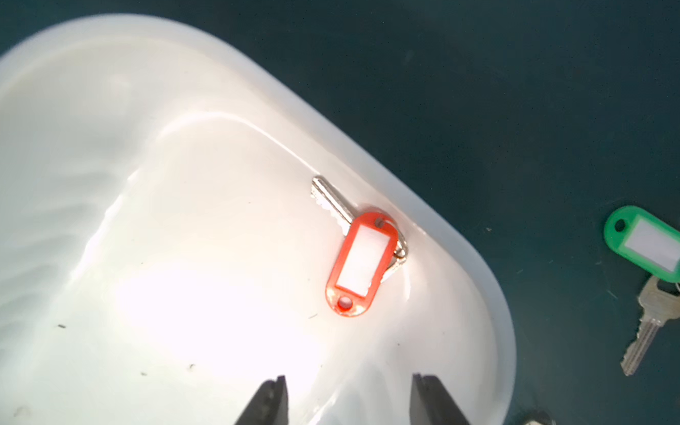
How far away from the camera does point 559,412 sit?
179 mm

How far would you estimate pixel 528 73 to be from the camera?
152mm

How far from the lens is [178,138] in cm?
14.7

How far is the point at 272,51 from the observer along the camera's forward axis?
0.146 m

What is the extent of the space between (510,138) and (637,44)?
67 mm

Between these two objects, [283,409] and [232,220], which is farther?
[232,220]

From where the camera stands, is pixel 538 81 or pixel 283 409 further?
pixel 538 81

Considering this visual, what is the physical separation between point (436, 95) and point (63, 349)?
20.2 cm

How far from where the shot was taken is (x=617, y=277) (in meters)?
0.169

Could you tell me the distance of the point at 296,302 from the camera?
160 millimetres

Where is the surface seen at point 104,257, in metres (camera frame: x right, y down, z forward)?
(-0.106, 0.019, 0.155)

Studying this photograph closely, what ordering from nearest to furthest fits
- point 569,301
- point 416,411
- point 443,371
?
1. point 416,411
2. point 443,371
3. point 569,301

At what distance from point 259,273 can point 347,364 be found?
0.197 ft

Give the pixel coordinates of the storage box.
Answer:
[12,248]

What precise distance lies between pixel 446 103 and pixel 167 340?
163 mm

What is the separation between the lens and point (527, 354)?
173 millimetres

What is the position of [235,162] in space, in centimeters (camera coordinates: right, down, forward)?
(-4.5, -2.0, 14.8)

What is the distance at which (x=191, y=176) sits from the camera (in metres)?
0.149
